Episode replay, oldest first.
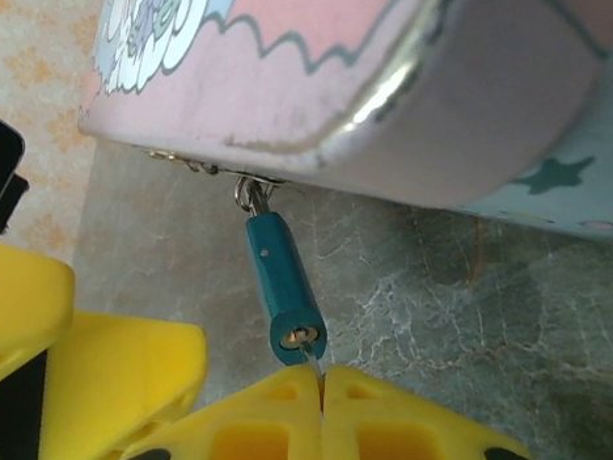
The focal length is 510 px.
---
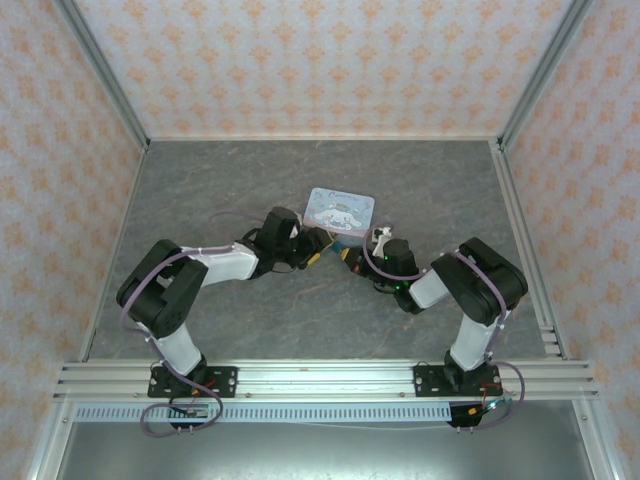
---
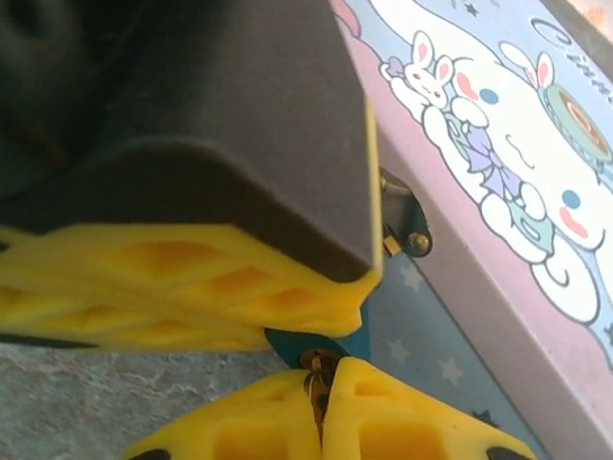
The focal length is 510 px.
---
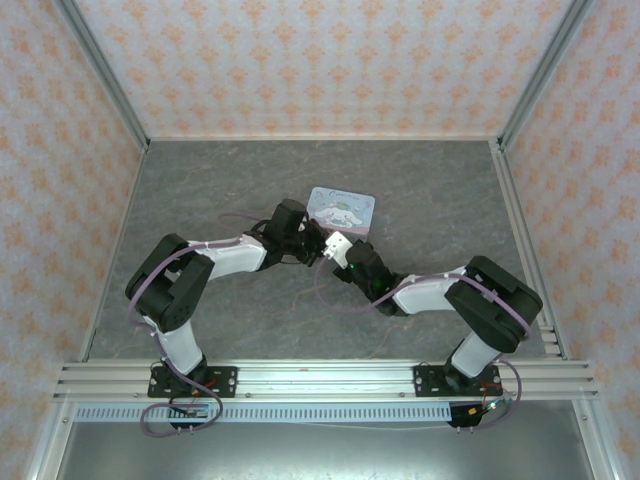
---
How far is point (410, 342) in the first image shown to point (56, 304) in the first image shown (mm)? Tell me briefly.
About 80 millimetres, straight-line.
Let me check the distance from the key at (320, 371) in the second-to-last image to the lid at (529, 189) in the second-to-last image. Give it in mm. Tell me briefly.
Straight line: 77 millimetres.
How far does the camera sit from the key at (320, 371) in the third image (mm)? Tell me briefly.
I'd say 88 millimetres.
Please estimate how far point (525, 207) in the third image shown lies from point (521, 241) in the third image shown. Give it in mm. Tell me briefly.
Looks like 11 millimetres.
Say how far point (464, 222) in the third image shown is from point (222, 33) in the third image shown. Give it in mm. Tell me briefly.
My estimate is 85 millimetres.
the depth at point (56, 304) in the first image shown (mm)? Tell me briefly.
I'd say 99 millimetres.
